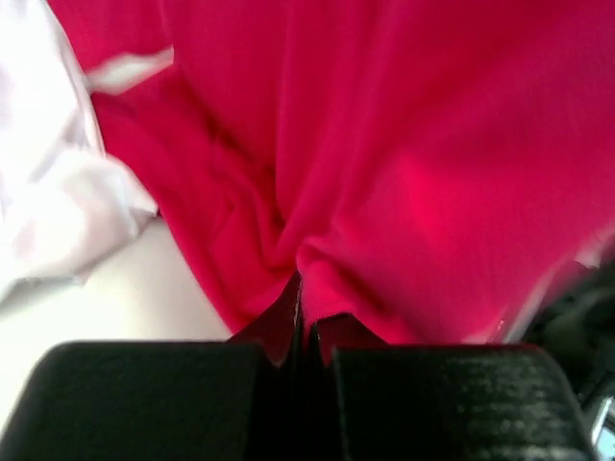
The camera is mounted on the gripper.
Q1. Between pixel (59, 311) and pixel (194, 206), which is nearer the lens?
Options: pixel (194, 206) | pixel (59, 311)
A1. pixel (59, 311)

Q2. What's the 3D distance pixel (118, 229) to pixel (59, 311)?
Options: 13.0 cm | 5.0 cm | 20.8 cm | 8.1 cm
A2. 8.1 cm

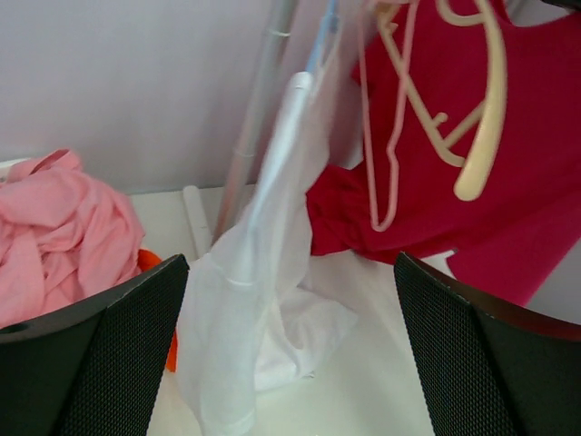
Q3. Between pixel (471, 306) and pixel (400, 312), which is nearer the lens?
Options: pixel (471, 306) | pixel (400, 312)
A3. pixel (471, 306)

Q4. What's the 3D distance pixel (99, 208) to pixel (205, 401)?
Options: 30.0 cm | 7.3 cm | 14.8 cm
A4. 30.0 cm

